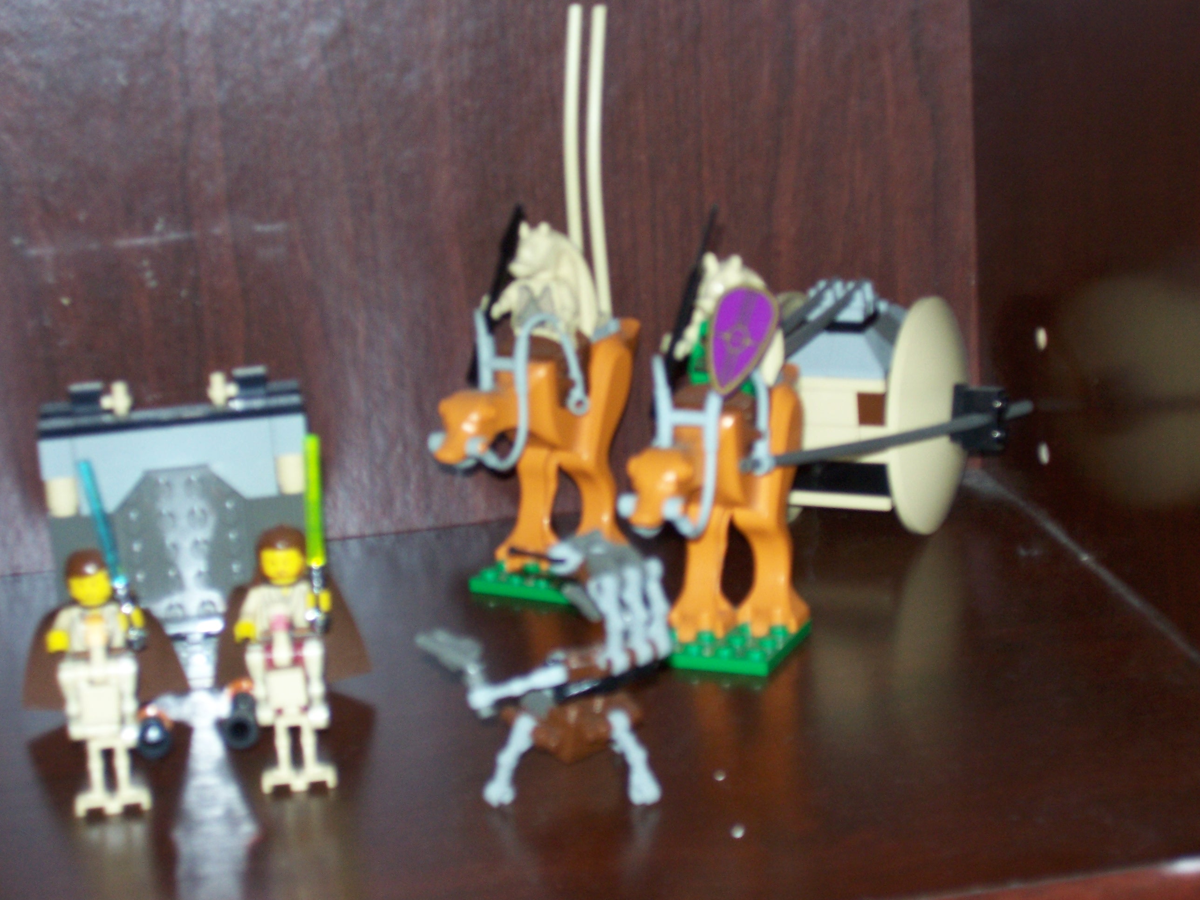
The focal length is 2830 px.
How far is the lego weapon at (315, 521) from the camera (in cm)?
65.4
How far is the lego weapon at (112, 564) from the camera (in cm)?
64.7
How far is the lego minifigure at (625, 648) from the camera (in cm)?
61.6
